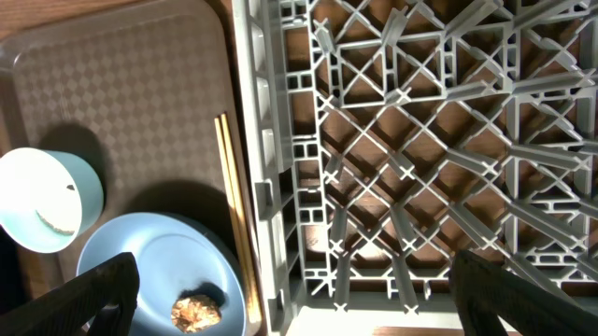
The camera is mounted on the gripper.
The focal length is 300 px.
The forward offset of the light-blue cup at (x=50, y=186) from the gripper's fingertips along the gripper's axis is 9.9 in.
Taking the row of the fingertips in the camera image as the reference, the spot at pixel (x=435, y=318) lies below it.
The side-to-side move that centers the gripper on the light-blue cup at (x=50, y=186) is 11.9 in left.
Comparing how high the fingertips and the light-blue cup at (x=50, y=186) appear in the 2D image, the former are lower.
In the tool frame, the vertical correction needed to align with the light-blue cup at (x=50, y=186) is 4.1 in down.
